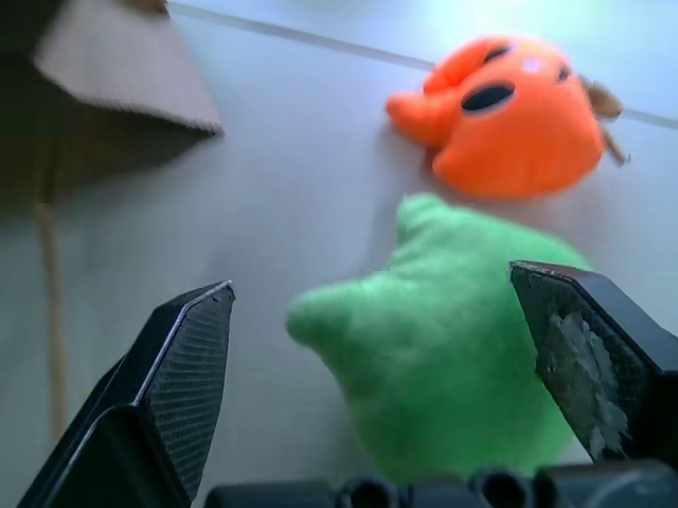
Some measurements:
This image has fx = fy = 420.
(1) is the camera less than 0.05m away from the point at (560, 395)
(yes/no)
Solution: No
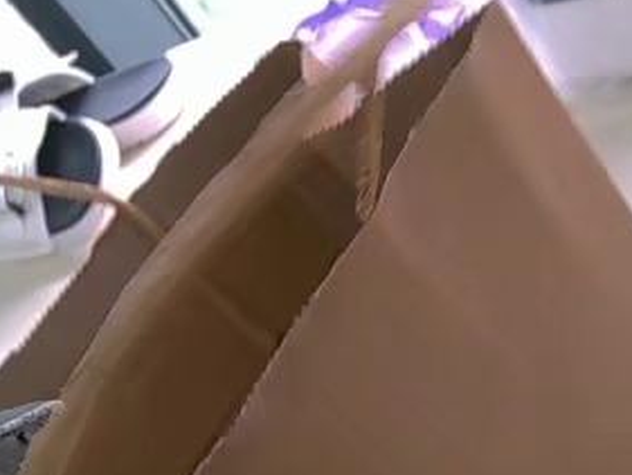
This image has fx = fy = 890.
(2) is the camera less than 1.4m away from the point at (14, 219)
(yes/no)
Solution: Yes
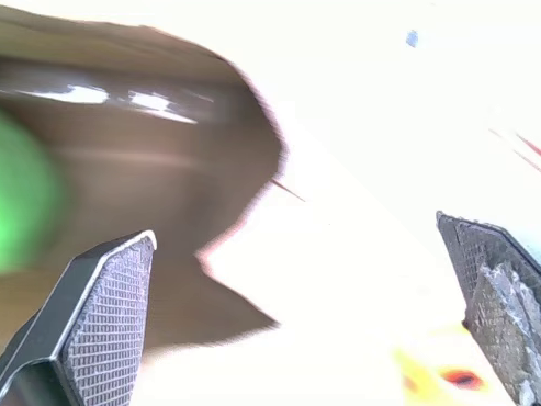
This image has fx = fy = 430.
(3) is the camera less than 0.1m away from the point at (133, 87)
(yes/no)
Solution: No
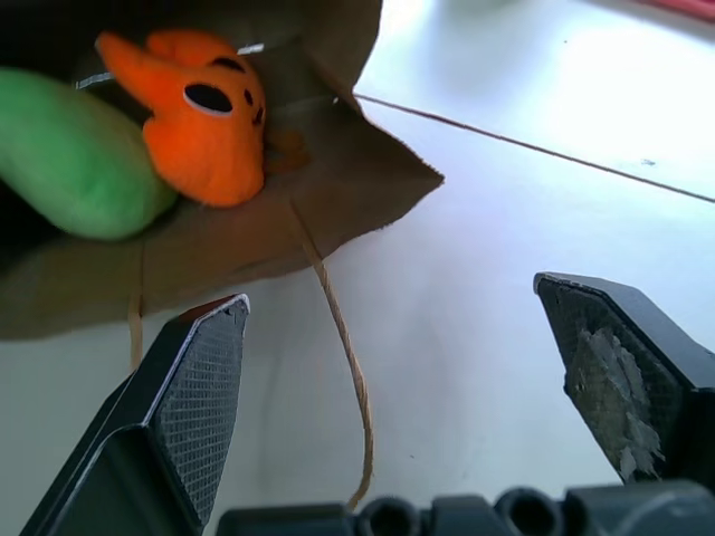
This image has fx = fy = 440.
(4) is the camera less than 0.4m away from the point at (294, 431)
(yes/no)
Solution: Yes
